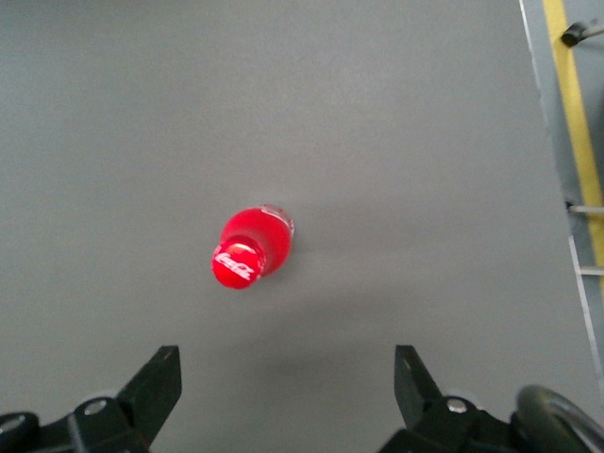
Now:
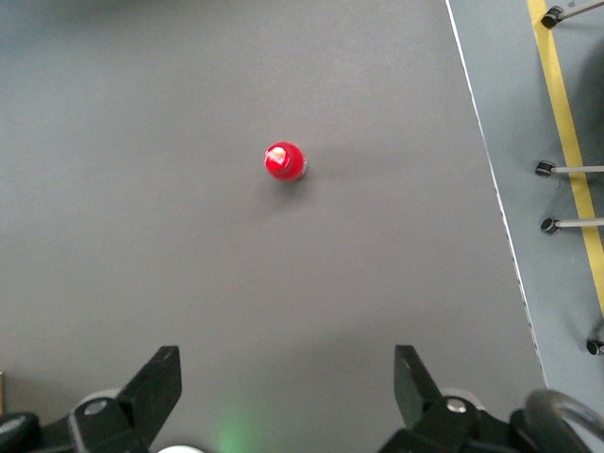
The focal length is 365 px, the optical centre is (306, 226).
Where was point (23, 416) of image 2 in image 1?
on the gripper
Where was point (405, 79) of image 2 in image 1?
[455, 101]
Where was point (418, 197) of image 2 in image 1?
[467, 284]
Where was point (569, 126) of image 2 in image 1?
[588, 159]
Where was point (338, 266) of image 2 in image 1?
[339, 385]
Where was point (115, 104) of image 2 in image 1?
out of view
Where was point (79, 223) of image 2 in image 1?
out of view
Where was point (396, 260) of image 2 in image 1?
hidden
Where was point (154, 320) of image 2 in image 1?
out of view
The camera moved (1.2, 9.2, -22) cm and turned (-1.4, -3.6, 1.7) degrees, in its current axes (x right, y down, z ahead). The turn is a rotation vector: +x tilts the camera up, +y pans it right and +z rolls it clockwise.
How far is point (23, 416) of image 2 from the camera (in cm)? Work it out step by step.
Match in image 1: it moves with the camera, so can't triangulate
Depth by eye: about 10.3 cm
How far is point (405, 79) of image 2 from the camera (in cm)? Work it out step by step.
Match in image 1: (455, 101)
Lens distortion: small
With the camera's turn undone = (455, 101) rotated by (1.4, 3.6, -1.7) degrees = (480, 82)
Disparity in x = 480 - 405 = 75 px
Pixels from centre = 480 - 306 = 174 px
Depth = (focal length * move right - pixels from centre * move ahead) / disparity = (365 * 1.2 - 174 * (-22)) / 75 = (438 - (-3828)) / 75 = 4266 / 75 = 56.9 cm
